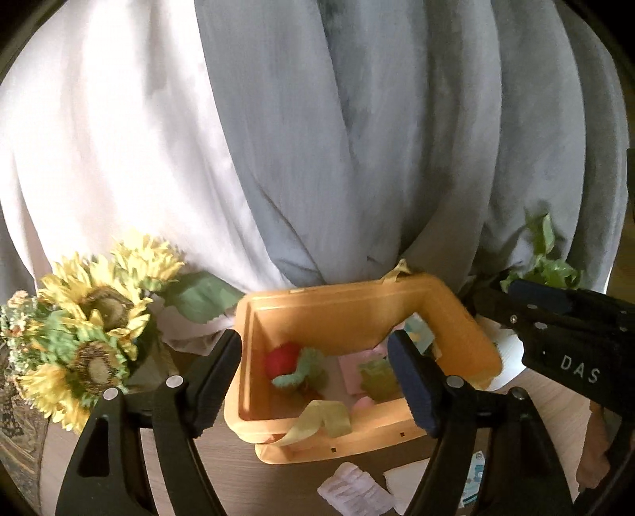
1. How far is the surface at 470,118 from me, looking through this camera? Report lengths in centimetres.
It's about 17.7 cm away.
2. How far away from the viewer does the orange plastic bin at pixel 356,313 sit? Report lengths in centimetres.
It's about 33.9 cm away.
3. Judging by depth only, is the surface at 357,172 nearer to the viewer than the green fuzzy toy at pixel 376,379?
Yep
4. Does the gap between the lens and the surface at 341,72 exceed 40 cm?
Nope
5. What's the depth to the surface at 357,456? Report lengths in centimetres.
Around 24.4 cm.
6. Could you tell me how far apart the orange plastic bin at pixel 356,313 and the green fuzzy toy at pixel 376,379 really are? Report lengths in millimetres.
Straight line: 98 mm.
